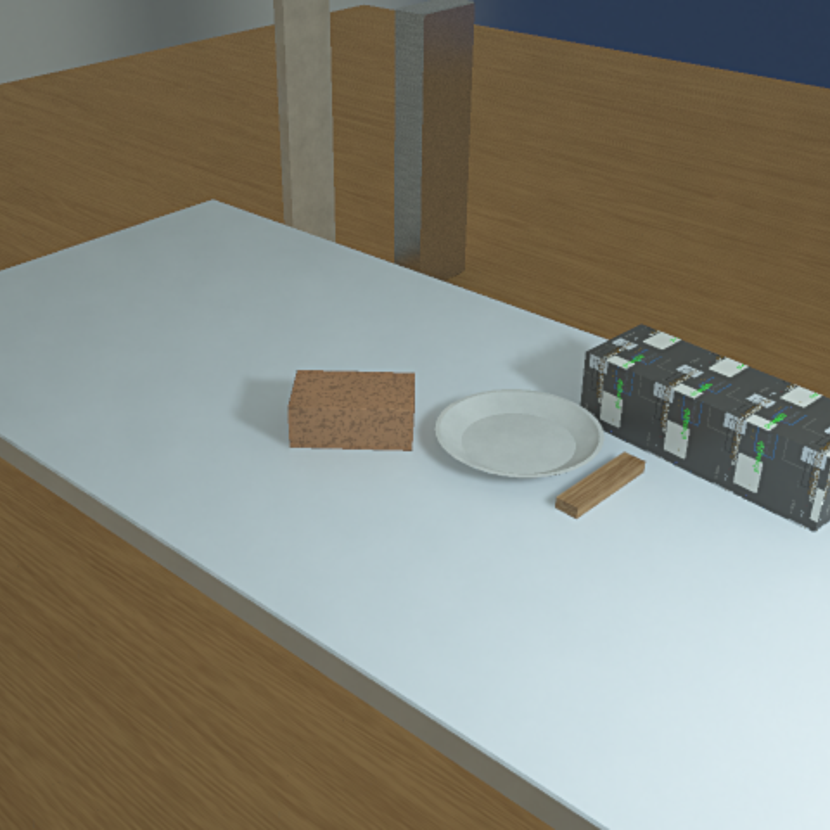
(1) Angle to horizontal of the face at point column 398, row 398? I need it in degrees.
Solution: 0°
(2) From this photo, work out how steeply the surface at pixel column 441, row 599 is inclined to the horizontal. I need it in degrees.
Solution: 0°
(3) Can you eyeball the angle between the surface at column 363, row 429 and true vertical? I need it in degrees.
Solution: 0°
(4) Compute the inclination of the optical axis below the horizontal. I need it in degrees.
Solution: 31°
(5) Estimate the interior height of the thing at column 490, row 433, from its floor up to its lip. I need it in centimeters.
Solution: 1.3 centimetres
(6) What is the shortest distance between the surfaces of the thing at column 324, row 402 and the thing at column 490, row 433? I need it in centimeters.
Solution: 2.1 centimetres
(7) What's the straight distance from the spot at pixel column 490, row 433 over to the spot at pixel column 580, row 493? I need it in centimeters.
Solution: 13.1 centimetres
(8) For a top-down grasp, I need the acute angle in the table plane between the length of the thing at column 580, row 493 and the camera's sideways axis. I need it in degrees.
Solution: 47°
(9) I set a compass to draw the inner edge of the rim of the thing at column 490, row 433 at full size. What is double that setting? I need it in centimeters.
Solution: 14.7 centimetres
